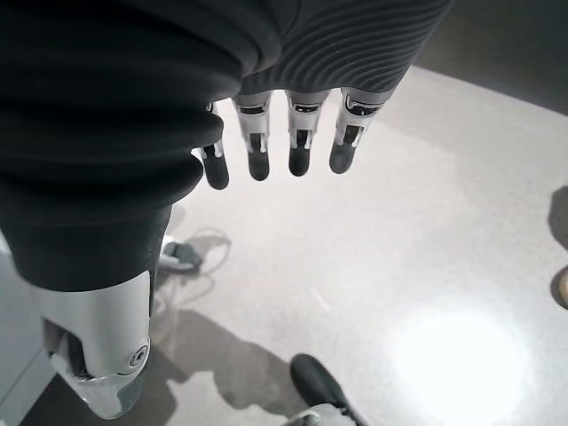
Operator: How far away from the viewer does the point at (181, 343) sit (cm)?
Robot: 62 centimetres.
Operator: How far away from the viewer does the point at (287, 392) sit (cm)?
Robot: 55 centimetres.
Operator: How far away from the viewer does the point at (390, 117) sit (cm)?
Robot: 69 centimetres.
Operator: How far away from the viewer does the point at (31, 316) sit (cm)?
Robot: 41 centimetres.
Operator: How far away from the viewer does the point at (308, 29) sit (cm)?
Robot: 7 centimetres.
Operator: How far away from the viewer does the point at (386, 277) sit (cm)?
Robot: 58 centimetres.
